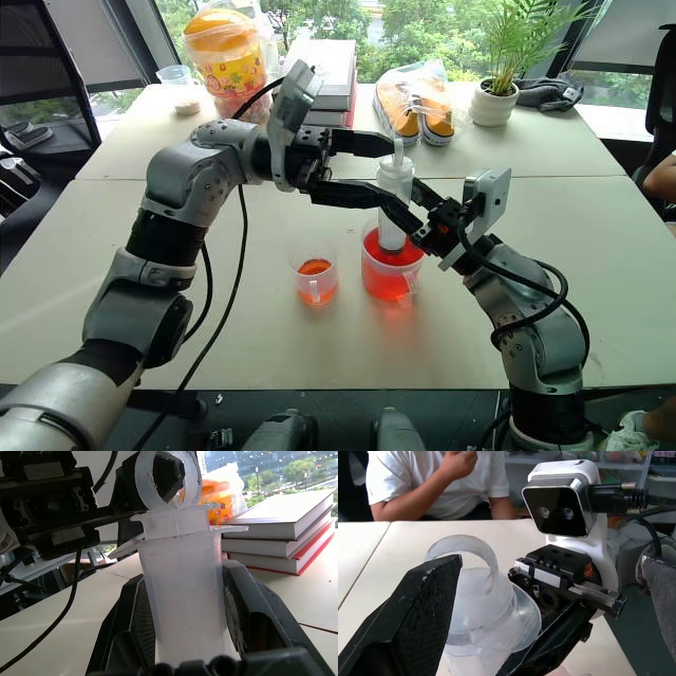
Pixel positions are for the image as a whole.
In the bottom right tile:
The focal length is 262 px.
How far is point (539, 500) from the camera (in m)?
0.17
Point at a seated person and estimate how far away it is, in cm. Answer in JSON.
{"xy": [438, 452], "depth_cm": 84.2}
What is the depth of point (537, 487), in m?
0.16
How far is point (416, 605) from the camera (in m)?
0.07
